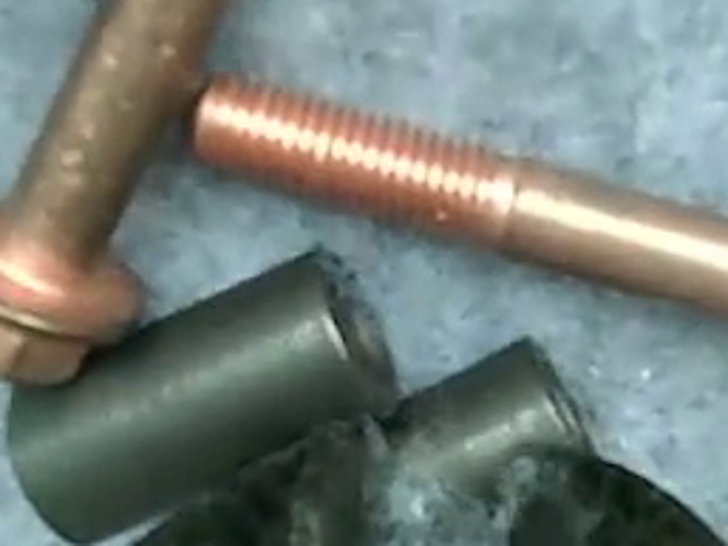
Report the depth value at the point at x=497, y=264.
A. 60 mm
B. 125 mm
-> B.
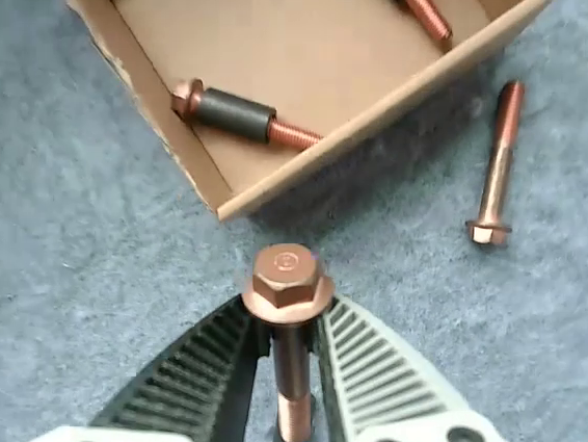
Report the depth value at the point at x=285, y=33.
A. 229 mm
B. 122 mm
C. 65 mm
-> A.
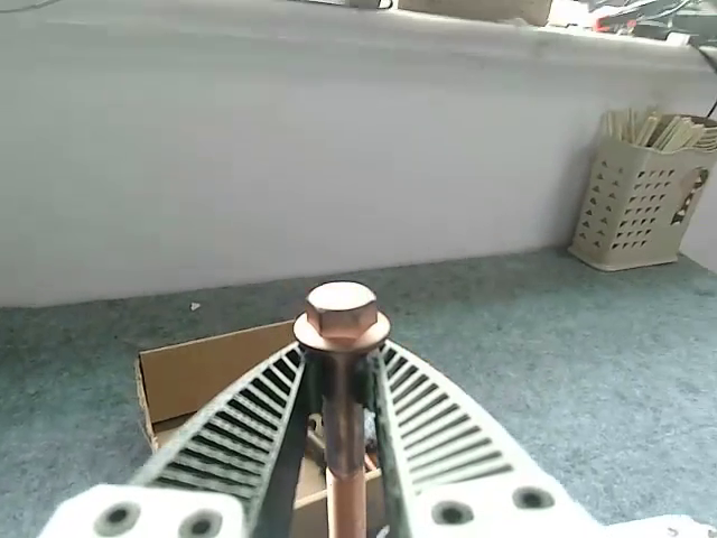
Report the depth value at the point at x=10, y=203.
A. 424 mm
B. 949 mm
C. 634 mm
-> A.
